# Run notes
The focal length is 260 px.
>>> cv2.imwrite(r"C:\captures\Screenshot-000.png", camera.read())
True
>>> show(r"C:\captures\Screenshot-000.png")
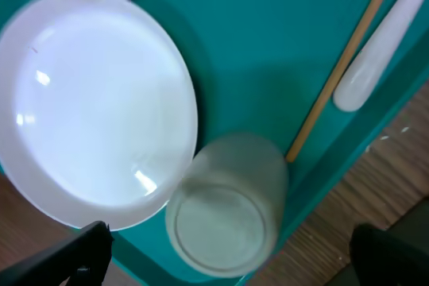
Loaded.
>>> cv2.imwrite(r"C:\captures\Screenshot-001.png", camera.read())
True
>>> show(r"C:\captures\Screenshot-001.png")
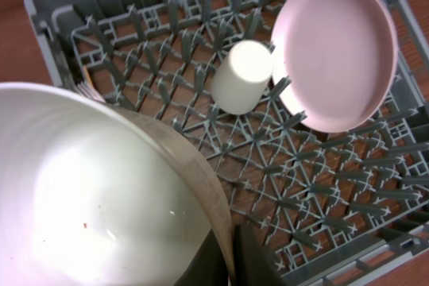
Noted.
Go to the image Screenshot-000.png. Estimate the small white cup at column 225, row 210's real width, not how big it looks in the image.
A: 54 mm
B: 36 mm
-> A
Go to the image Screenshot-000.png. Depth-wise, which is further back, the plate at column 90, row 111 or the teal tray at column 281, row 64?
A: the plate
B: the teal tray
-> A
